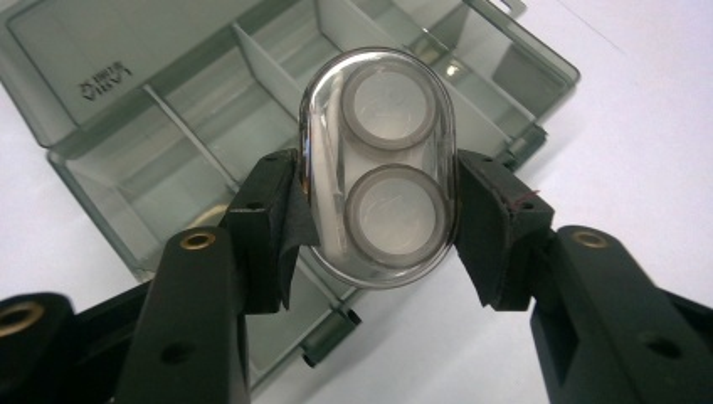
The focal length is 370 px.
How far into the scene is point (429, 305), counting from the camera? Answer: 6.8 inches.
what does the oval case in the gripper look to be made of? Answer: clear plastic
Give me the range from the camera to point (348, 174). Answer: 3.4 inches.
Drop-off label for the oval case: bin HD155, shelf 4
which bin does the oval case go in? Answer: HD155
Please tell me whether point (237, 125) or point (530, 366) is farther from the camera. Answer: Point (237, 125).
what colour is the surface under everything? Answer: white
Depth-wise, which is further back, point (370, 172) or the box near (126, 160)? Answer: The box near (126, 160).
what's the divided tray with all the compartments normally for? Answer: It's for storing and sorting small items in separate sections.
